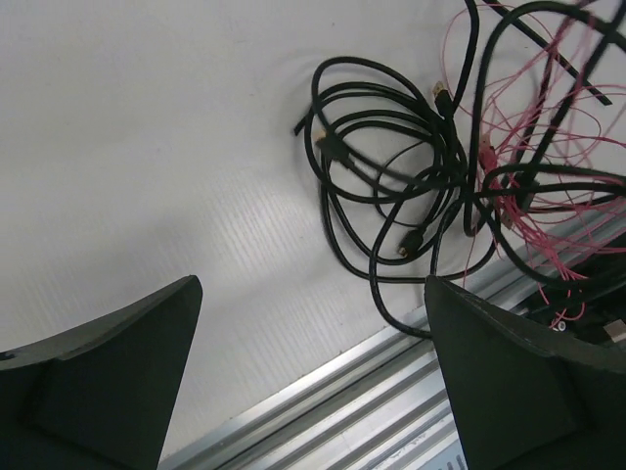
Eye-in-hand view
Answer this for the image: the spot at pixel column 526, row 389 closer to the camera than the spot at pixel column 416, row 325?
(A) Yes
(B) No
Answer:
(A) Yes
For the spot at pixel column 291, row 377 and the spot at pixel column 571, row 127, whose distance to the camera is larger?
(A) the spot at pixel column 571, row 127
(B) the spot at pixel column 291, row 377
Answer:
(A) the spot at pixel column 571, row 127
What distance separates the spot at pixel column 399, row 146 from the camera?
(A) 174 mm
(B) 341 mm
Answer:
(B) 341 mm
depth check: the spot at pixel column 153, row 17 vs the spot at pixel column 421, row 401, which is farther
(A) the spot at pixel column 153, row 17
(B) the spot at pixel column 421, row 401
Answer:
(B) the spot at pixel column 421, row 401
